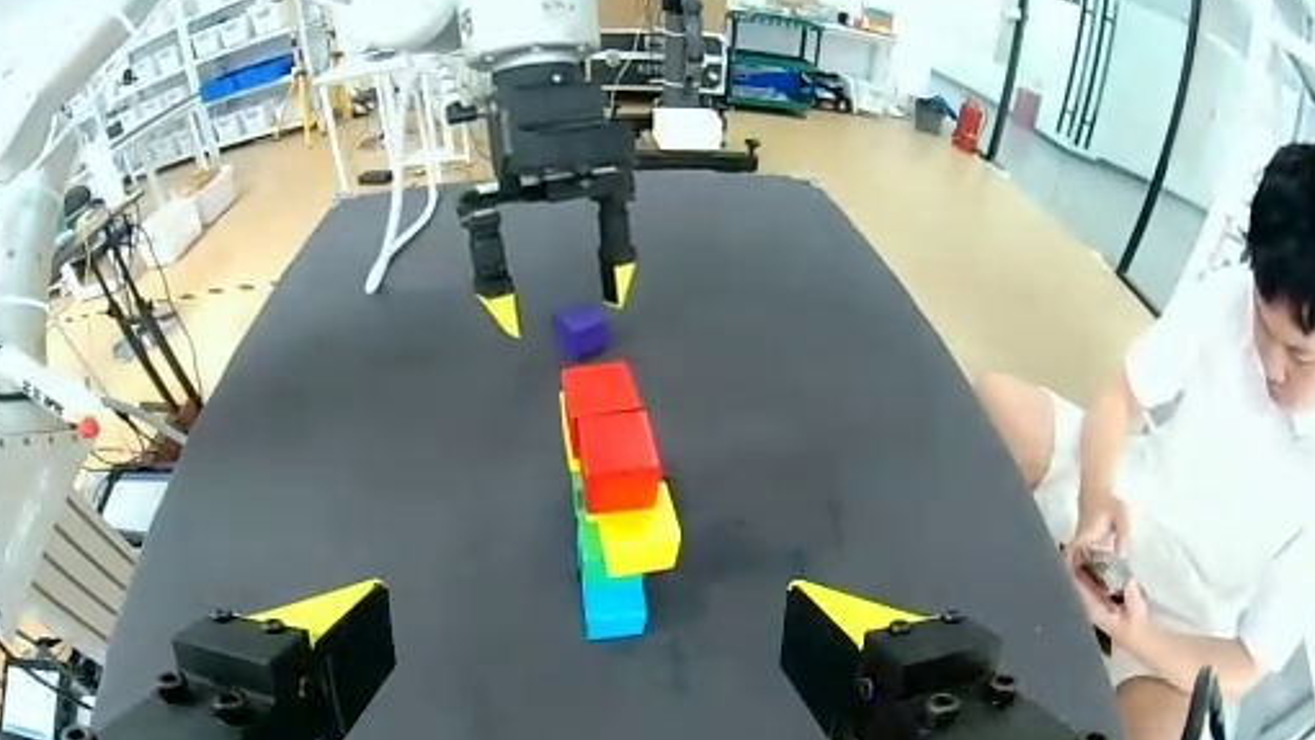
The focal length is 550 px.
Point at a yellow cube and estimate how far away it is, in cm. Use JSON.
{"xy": [638, 540], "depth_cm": 22.1}
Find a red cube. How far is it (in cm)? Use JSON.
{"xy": [622, 470], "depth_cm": 21.1}
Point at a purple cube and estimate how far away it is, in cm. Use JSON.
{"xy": [581, 326], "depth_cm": 41.3}
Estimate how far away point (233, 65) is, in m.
2.948
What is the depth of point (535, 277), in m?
0.514
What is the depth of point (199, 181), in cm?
235.6
